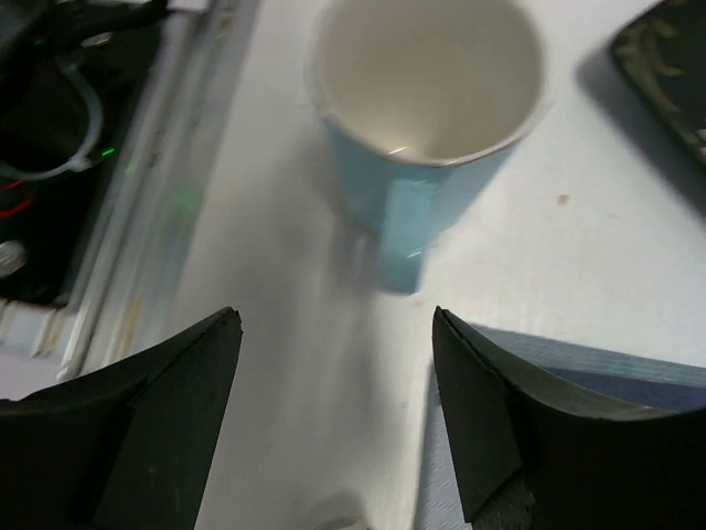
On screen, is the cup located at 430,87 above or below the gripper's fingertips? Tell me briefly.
The cup located at 430,87 appears above the gripper's fingertips in the photo.
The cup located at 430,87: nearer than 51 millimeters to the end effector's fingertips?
No.
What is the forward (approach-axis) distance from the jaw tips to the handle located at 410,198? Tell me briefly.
28 millimeters or so.
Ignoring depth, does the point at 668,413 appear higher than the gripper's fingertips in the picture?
No.
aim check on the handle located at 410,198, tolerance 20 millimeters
No.
